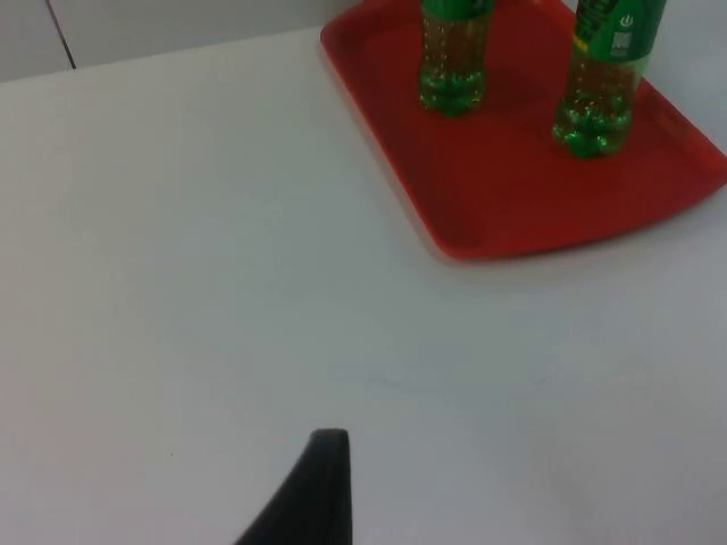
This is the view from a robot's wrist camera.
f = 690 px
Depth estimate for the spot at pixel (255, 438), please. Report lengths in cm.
It's about 43.0 cm away.
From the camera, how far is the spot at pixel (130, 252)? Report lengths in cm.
Estimated at 53.3 cm.
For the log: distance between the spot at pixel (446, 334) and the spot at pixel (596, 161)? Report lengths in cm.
Around 22.1 cm, point to point.
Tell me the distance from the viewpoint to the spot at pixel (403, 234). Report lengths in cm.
54.1 cm, roughly.
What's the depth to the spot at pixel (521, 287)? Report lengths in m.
Roughly 0.504 m.
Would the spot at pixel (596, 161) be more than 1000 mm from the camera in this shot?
No.
